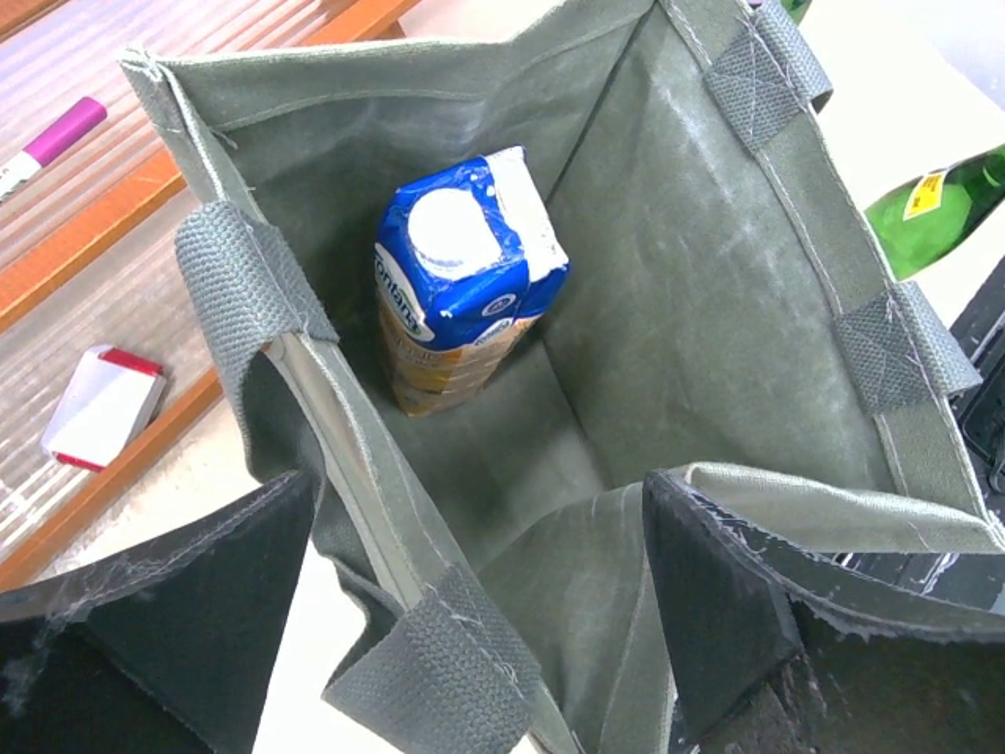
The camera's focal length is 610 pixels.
less depth (the beverage located at [927, 215] vs the bag located at [730, 341]):
The bag
d(the bag located at [730, 341], the small white-and-red box located at [105, 407]):
387 mm
grip width for the small white-and-red box:
54 mm
